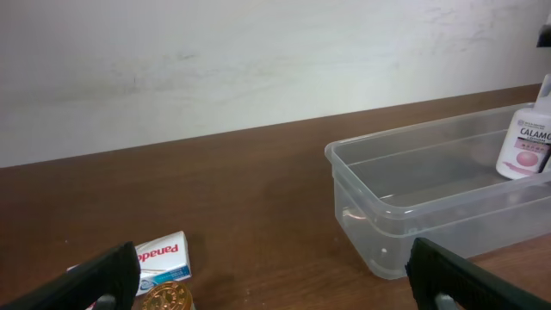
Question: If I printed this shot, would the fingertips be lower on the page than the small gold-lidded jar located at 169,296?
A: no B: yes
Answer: A: no

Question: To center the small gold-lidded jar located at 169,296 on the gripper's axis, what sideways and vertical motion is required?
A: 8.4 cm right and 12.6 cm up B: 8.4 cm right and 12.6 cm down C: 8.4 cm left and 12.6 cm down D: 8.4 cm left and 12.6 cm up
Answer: C: 8.4 cm left and 12.6 cm down

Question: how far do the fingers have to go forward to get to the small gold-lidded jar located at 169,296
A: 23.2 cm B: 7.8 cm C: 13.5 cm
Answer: B: 7.8 cm

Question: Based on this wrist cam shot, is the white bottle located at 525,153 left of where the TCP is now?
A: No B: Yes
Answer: A: No

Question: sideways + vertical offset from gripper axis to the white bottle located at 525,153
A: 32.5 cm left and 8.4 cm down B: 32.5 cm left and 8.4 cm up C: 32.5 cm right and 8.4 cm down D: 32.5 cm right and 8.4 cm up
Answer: C: 32.5 cm right and 8.4 cm down

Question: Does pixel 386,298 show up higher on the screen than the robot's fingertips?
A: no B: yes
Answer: A: no

